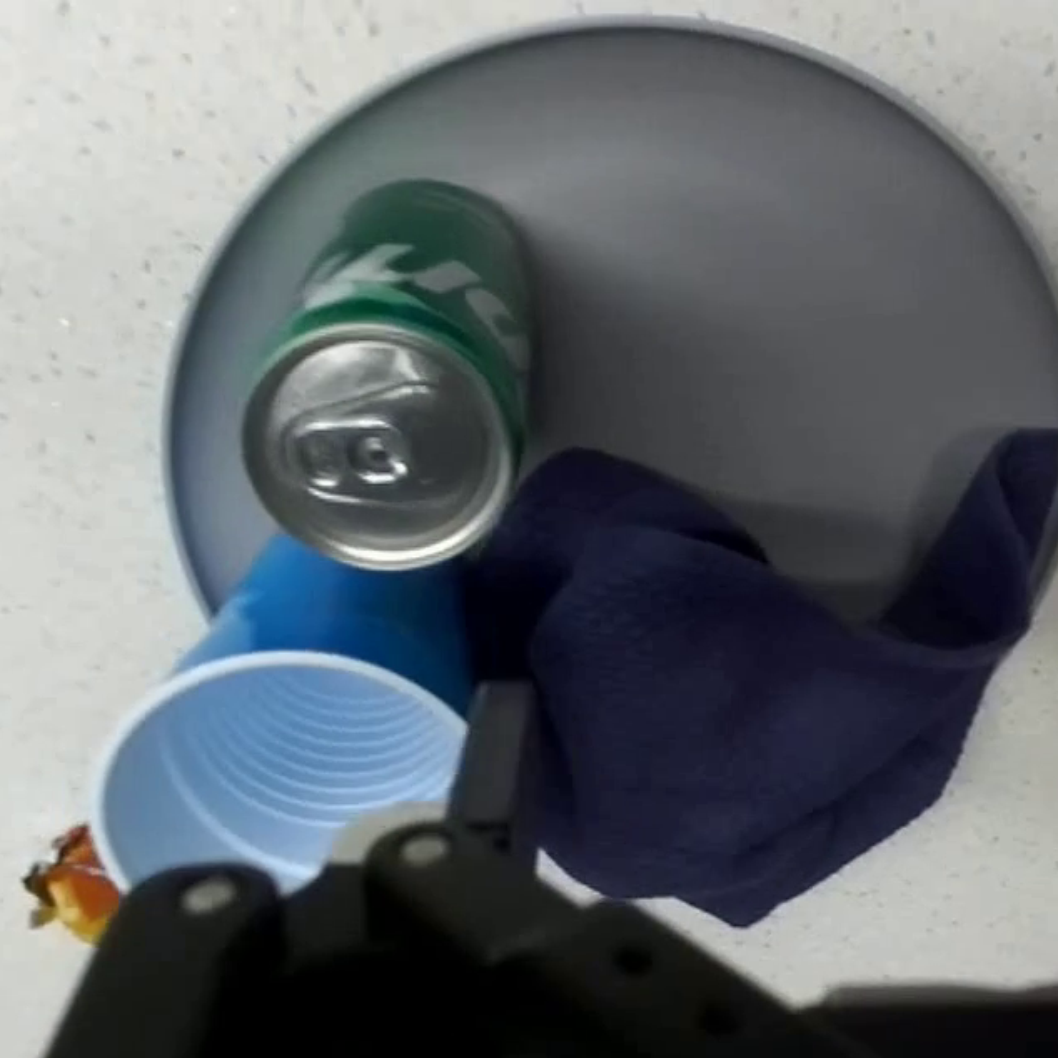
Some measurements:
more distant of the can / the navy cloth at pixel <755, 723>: the navy cloth
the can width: 5.1 cm
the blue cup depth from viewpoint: 30.9 cm
